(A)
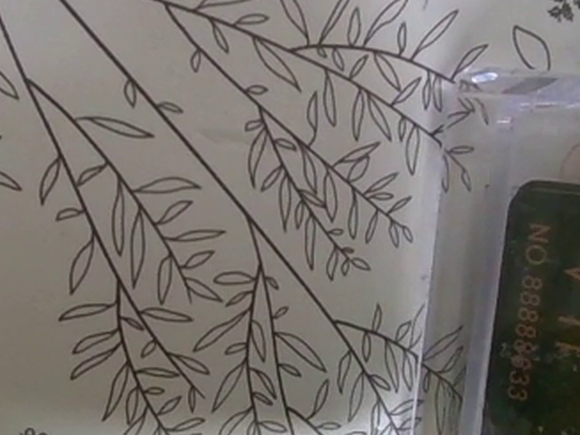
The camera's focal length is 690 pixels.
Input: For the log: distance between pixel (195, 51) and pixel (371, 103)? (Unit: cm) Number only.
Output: 2.6
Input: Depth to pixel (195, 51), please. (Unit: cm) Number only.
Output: 8.8
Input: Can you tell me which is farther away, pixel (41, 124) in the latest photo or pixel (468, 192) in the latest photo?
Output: pixel (468, 192) in the latest photo
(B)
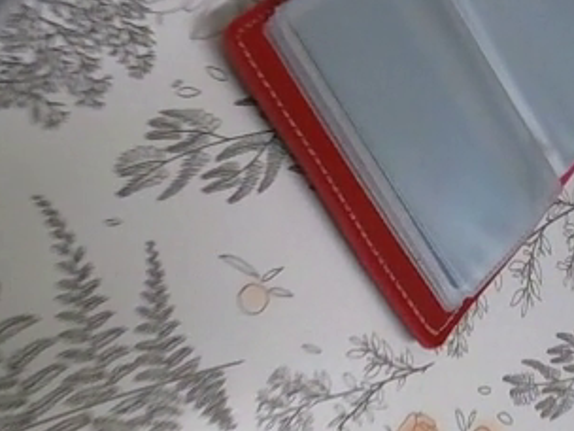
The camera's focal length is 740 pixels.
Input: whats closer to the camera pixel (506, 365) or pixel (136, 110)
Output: pixel (136, 110)
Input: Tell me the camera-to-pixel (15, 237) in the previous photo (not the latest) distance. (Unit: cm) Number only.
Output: 8.2
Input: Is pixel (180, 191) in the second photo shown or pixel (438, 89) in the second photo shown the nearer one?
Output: pixel (180, 191) in the second photo shown
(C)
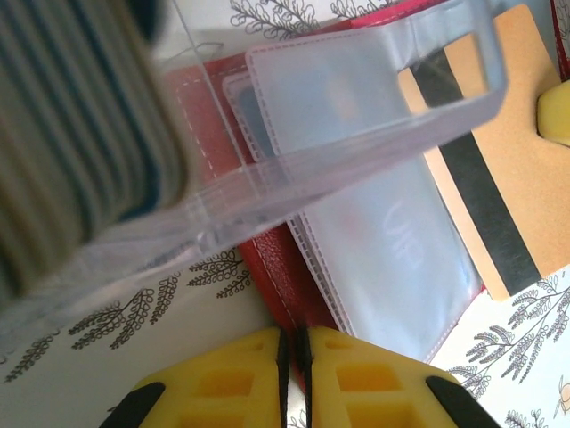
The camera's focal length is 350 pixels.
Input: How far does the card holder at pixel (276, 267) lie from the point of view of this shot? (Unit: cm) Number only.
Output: 9.3
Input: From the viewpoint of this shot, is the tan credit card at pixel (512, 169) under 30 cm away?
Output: Yes
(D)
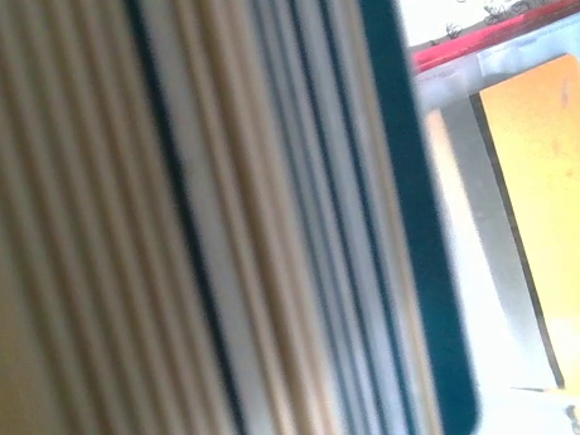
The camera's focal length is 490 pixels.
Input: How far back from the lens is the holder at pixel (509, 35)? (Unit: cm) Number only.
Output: 13.6
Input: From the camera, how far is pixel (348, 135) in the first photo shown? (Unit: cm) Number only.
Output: 9.8
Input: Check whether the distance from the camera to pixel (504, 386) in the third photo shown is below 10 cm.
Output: No
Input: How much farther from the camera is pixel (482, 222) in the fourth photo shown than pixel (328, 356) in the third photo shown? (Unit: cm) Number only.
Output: 4.7
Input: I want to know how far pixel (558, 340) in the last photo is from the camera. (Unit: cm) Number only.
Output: 13.6
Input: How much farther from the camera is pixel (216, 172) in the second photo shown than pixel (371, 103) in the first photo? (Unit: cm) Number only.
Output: 8.7
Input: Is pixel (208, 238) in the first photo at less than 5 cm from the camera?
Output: No
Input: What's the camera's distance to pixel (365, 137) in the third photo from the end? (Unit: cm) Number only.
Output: 20.1
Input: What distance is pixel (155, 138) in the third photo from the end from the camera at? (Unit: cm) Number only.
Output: 17.9
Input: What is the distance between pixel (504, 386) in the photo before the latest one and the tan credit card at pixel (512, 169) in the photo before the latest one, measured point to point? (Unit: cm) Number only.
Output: 9.1
